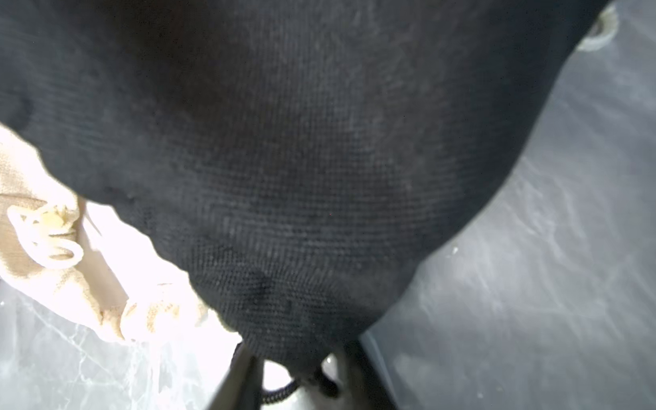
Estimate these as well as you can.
The z-distance from the camera to the surface at (570,230) is 4 inches.
From the surface at (163,409) to the surface at (504,384) it is 5 inches.
Of the surface at (163,409) and the surface at (504,384), the one sitting further away is the surface at (163,409).
From the lens, the surface at (591,270) is about 3 inches away.
